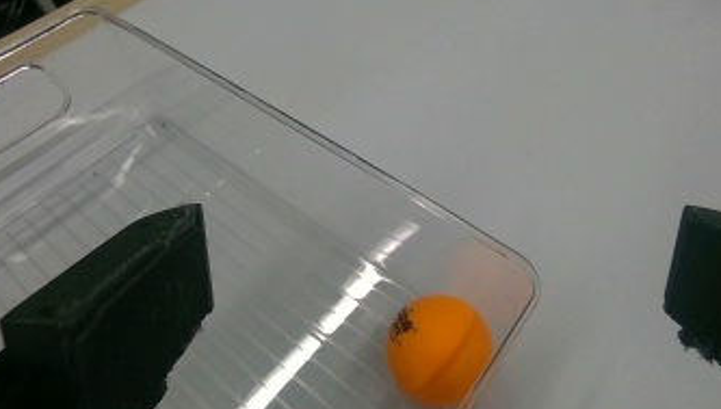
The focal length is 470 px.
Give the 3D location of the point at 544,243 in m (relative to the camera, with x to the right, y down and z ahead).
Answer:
(0.092, 0.020, 0.230)

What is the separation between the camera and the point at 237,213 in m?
0.264

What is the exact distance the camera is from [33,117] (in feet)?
0.868

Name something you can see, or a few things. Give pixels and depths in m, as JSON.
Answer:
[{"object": "bin", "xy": [263, 200], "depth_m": 0.267}, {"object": "orange ping-pong ball", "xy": [438, 349], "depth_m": 0.163}]

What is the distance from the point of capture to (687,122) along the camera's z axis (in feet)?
0.860

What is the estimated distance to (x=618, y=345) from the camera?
19.7 cm

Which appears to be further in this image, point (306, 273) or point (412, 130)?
point (412, 130)

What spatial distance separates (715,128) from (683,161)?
0.035 m

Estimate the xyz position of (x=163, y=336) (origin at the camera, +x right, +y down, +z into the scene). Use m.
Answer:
(-0.030, 0.020, 0.075)

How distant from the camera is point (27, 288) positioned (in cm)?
25.4

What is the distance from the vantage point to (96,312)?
0.061m

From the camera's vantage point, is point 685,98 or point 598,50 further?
point 598,50

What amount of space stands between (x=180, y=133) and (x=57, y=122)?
0.086 meters

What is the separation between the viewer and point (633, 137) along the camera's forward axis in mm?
261

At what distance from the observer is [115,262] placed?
6.9 cm

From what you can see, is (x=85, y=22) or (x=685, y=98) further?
(x=685, y=98)

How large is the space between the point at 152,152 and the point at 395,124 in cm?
15.1

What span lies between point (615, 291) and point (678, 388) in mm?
46
